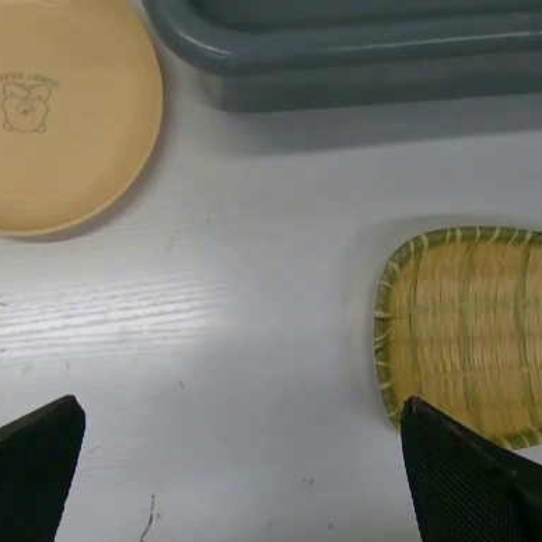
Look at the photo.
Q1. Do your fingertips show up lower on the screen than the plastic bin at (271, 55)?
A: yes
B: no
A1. A

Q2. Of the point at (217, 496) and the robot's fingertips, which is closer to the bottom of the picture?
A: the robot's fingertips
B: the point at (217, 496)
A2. B

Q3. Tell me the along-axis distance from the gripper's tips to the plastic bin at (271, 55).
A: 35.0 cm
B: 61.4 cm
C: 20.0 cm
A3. C

